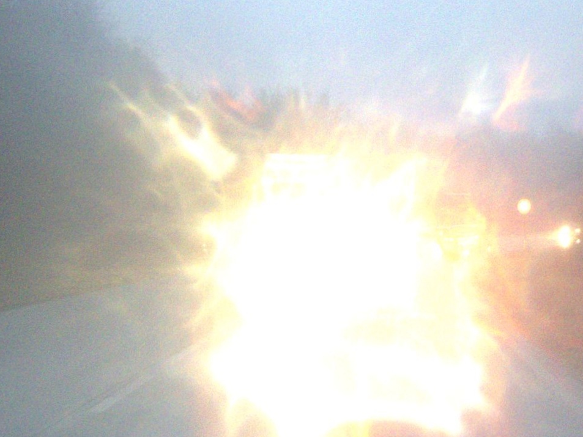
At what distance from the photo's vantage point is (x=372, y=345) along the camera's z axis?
29.0 metres

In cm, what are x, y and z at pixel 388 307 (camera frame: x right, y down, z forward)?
(134, 123, 2909)

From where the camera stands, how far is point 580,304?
19739mm

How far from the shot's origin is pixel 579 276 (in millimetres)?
19821

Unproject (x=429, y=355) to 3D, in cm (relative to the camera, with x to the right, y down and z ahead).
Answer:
(192, 189, 2904)

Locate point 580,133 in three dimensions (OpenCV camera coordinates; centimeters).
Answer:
(272, -80, 1967)

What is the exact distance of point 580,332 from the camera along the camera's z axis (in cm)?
1964

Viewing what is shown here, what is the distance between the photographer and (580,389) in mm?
19658

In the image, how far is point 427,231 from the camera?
29332 millimetres

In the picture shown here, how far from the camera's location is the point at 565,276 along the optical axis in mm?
19803

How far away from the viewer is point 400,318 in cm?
2899

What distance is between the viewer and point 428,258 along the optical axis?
29133 millimetres
